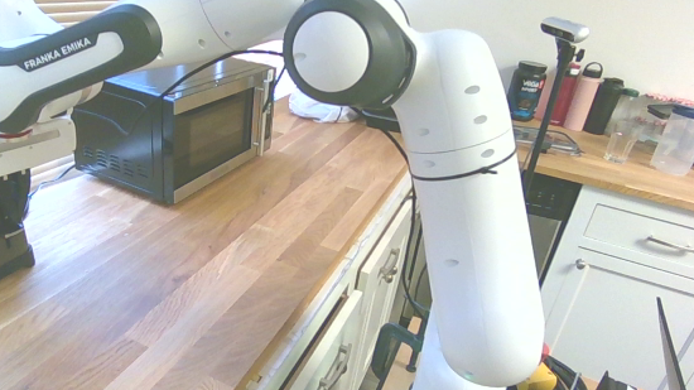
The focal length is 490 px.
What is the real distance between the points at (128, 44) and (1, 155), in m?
0.339
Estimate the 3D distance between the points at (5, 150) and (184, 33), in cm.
37.3
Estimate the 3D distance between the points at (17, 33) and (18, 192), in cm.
26.0
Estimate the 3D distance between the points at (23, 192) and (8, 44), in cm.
28.5
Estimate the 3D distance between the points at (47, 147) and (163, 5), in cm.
38.0
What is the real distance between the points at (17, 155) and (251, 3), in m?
0.456
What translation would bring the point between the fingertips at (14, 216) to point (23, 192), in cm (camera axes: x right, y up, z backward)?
2.6, 3.8, 2.1
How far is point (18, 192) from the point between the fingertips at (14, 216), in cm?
5.2
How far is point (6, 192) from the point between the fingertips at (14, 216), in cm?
6.0
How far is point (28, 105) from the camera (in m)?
0.532
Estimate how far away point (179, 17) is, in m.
0.498
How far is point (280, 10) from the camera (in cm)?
48.8
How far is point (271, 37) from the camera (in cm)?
51.9
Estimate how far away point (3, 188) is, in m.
0.732
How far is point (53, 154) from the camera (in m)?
0.770
